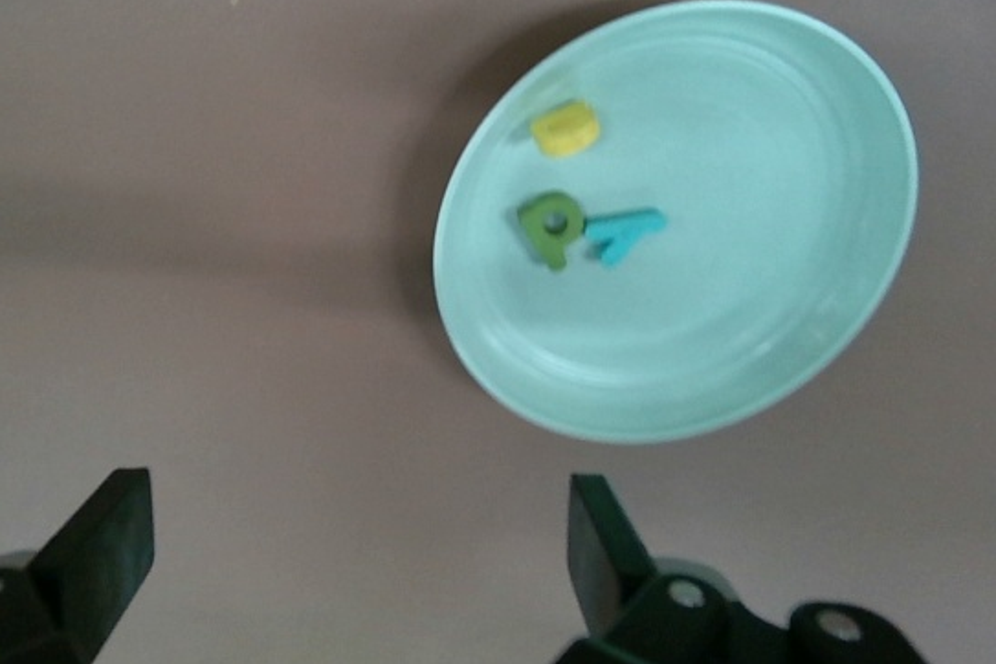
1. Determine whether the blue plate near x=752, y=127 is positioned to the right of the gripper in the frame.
Yes.
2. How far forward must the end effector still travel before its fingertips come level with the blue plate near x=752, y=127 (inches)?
5.3 in.
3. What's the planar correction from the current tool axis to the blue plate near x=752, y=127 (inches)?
Right by 5.9 in, up by 3.4 in.
